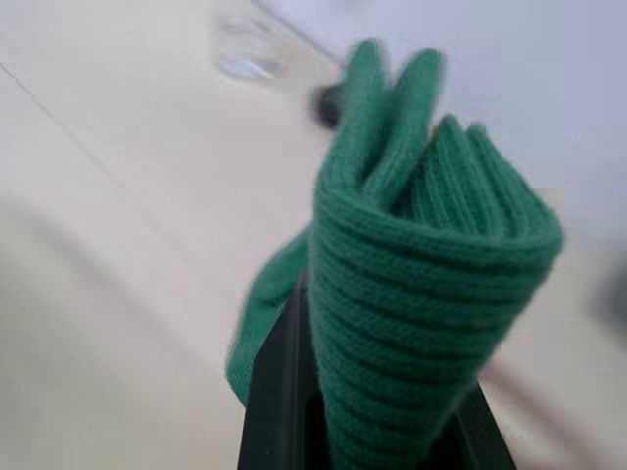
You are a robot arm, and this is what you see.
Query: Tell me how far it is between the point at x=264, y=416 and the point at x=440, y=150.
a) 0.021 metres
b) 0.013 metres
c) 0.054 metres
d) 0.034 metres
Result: c
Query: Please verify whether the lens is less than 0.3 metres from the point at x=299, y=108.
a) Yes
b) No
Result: b
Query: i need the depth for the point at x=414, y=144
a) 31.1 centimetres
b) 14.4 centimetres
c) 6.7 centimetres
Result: c
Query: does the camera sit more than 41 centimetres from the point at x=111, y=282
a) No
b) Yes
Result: a
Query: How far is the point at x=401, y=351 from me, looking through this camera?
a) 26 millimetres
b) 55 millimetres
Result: b
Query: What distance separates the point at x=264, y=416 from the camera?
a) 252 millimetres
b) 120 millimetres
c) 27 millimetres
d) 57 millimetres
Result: d
